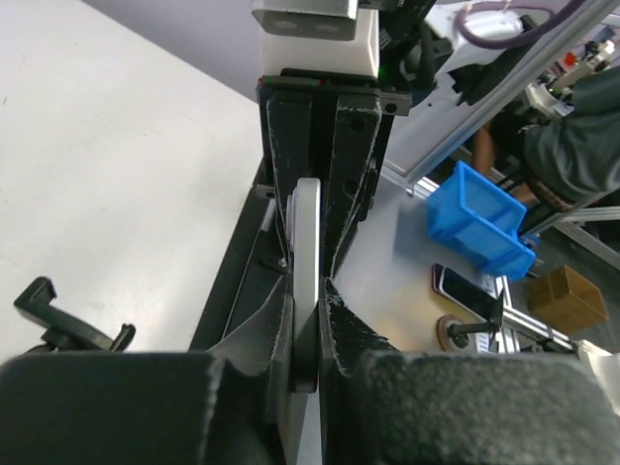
1. Seen from the camera, which is farther off, the point at (84, 356) or the point at (598, 138)?
That would be the point at (598, 138).
2. Seen from the camera, which is farther off, the point at (579, 311) or the point at (281, 161)?
That would be the point at (579, 311).
3. Seen from the camera, which is farther off, the point at (495, 128) or the point at (458, 64)?
That would be the point at (495, 128).
4. From the camera, how far is the point at (462, 62), in inches?
It's about 15.2 inches away.
